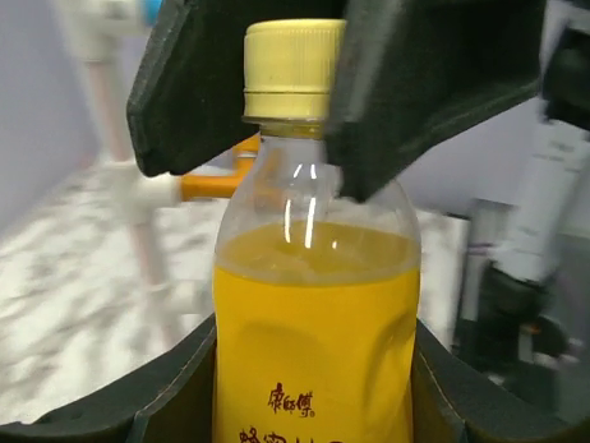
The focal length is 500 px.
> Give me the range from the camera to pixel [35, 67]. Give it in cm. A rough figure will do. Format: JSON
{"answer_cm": 86}
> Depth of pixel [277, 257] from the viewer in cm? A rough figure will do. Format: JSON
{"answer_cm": 9}
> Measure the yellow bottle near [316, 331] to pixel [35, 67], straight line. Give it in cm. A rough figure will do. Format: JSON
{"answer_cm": 92}
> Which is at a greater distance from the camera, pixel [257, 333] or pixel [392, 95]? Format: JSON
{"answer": "pixel [257, 333]"}
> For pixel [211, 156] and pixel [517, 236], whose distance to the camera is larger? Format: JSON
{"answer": "pixel [517, 236]"}
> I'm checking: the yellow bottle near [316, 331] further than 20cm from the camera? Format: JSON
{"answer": false}
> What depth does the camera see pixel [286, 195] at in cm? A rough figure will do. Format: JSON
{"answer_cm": 10}
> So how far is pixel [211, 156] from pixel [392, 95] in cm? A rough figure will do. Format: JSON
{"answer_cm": 4}
